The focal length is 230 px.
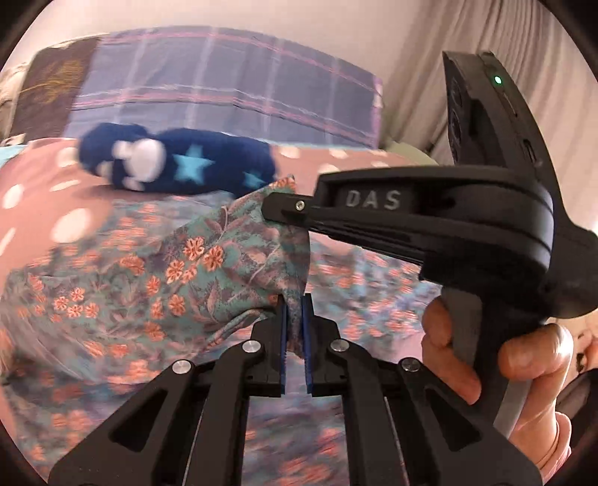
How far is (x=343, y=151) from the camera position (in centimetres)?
85.1

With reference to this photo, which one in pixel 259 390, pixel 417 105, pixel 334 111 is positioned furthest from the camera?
pixel 417 105

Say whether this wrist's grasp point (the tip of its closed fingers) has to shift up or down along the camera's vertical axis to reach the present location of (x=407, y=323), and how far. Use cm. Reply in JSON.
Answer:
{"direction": "down", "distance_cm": 7.9}

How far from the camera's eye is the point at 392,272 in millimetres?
347

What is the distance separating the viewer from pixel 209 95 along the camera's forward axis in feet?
2.323

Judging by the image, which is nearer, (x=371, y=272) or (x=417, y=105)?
(x=371, y=272)

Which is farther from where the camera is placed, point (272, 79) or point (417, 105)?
point (417, 105)

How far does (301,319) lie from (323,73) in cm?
117.3

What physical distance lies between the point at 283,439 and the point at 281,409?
3.7 centimetres

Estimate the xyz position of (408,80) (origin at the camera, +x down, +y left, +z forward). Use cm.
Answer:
(-108.1, -74.1, 110.6)

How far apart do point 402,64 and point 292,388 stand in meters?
1.781

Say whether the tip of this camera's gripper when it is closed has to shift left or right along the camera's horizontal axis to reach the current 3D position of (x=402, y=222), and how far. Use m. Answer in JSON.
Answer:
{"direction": "right", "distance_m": 0.027}

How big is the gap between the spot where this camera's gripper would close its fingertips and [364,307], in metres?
0.178

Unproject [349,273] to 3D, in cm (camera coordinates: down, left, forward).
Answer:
(4.2, -7.5, 31.6)

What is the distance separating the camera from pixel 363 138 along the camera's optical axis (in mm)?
1075

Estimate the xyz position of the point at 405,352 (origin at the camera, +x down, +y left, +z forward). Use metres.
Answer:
(0.143, -0.142, 0.251)

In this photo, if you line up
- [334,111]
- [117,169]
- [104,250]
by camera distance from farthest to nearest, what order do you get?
[334,111], [117,169], [104,250]

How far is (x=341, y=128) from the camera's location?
1.006m

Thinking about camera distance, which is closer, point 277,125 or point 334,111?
point 277,125

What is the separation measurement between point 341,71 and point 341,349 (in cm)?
127.5

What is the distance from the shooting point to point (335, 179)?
68mm

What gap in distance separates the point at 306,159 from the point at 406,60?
1216 mm

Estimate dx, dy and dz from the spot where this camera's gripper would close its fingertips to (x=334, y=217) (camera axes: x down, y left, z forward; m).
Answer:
(-0.042, -0.012, -0.062)

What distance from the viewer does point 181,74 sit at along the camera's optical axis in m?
0.636

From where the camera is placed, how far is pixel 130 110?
582mm

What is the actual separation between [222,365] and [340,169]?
75.2 centimetres

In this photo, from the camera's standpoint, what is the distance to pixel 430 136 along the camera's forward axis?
3.585ft
